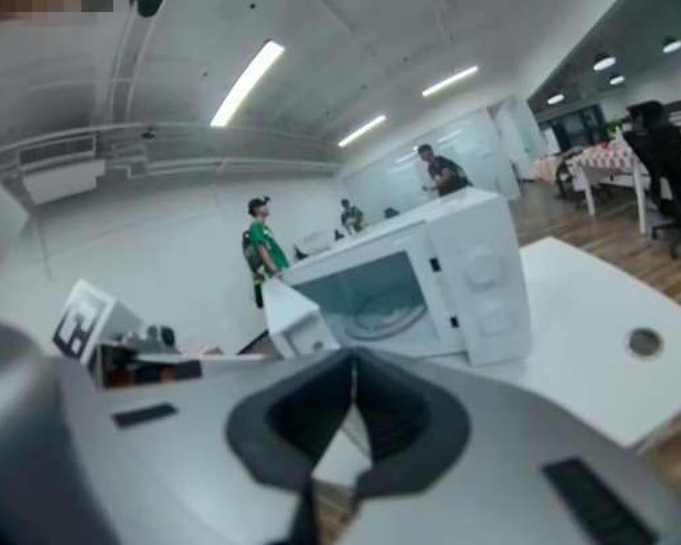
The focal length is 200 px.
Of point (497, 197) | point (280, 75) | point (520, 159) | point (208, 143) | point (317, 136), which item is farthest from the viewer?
point (317, 136)

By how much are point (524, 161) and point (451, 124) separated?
2.00 metres

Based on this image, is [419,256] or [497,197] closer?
[497,197]

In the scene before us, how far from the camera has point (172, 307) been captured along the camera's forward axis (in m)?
2.26

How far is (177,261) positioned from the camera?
7.916 feet

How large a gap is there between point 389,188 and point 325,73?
10.819 ft

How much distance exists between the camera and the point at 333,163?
17.057 feet

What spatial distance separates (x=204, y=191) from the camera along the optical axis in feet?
9.36

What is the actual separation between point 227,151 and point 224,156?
15.1 cm

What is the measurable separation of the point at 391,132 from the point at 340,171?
1.93m

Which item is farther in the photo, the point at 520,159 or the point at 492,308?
the point at 520,159

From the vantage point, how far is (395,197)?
204.14 inches

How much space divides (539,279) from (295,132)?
18.457 ft

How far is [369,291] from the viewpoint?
25.46 inches

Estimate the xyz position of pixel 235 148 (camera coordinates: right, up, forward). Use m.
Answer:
(-2.013, 2.256, 3.102)

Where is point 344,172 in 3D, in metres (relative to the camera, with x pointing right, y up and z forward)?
(0.098, 3.059, 5.664)

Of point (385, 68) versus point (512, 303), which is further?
point (385, 68)

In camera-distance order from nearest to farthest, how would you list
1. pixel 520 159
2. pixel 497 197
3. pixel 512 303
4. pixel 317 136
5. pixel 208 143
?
1. pixel 497 197
2. pixel 512 303
3. pixel 208 143
4. pixel 520 159
5. pixel 317 136

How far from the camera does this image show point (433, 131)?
12.907 feet

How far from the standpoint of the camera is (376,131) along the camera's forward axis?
4.64m

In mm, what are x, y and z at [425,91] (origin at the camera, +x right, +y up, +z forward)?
(1677, 3592, 2839)

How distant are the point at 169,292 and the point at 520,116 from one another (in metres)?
7.44

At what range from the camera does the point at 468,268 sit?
0.21 metres
